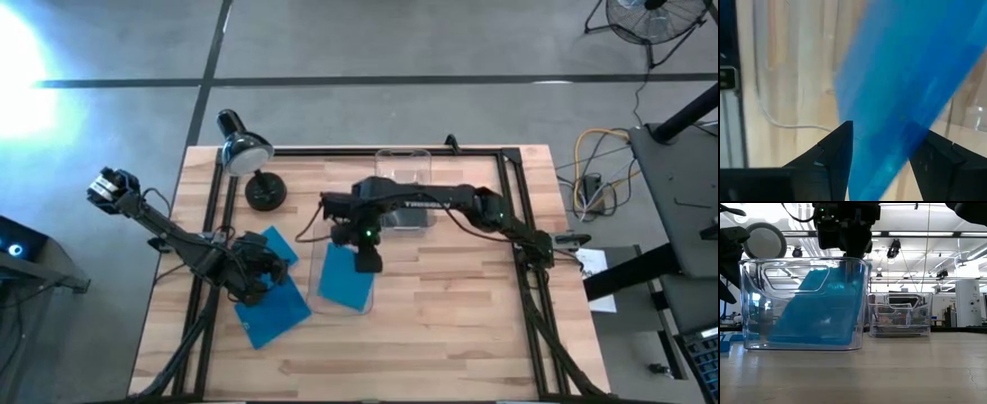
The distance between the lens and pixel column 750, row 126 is 33.4cm.
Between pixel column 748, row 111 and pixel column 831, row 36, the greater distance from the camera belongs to pixel column 748, row 111.
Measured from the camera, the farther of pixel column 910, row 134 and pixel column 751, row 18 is pixel column 751, row 18.
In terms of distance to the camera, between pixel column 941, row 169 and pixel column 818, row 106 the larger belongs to pixel column 818, row 106.
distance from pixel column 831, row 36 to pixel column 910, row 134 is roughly 18.4cm
